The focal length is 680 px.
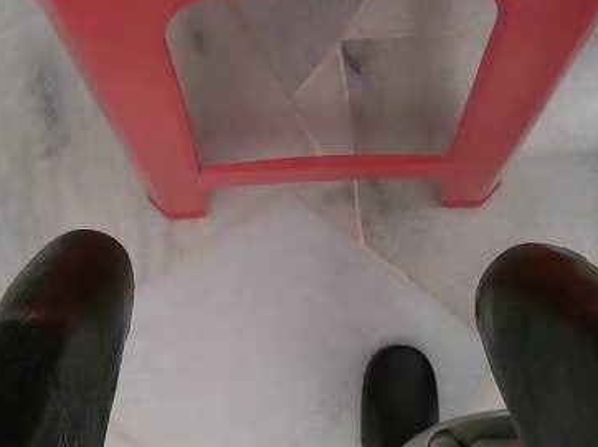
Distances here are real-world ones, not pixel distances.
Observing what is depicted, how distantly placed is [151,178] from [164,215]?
0.150m

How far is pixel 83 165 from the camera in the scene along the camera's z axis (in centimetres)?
68.0

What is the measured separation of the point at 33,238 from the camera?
0.672 m

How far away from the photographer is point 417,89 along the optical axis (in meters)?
0.683

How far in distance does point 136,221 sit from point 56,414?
62.3 centimetres

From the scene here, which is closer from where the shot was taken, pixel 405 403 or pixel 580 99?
pixel 405 403

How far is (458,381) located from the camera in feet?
2.103

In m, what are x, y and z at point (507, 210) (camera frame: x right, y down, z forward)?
(0.203, -0.012, 0.666)

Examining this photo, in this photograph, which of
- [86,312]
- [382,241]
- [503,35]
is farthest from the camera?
[382,241]

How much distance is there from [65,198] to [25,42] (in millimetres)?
178

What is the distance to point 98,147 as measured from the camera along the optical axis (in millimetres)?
682

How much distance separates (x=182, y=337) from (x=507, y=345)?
0.582 meters

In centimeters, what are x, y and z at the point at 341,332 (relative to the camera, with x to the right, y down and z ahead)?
(4.0, 10.7, 65.0)

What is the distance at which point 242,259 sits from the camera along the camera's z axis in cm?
66.2

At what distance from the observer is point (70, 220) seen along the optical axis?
0.673 metres

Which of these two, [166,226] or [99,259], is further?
[166,226]

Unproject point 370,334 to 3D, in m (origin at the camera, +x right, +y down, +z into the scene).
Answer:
(0.068, 0.108, 0.649)

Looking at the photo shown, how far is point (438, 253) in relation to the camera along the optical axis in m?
0.660

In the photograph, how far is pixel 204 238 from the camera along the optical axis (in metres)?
0.666

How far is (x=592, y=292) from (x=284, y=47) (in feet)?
2.094

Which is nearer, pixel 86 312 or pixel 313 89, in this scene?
pixel 86 312

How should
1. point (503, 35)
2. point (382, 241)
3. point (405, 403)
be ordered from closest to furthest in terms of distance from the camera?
point (503, 35) → point (405, 403) → point (382, 241)

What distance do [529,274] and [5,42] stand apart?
0.729 metres
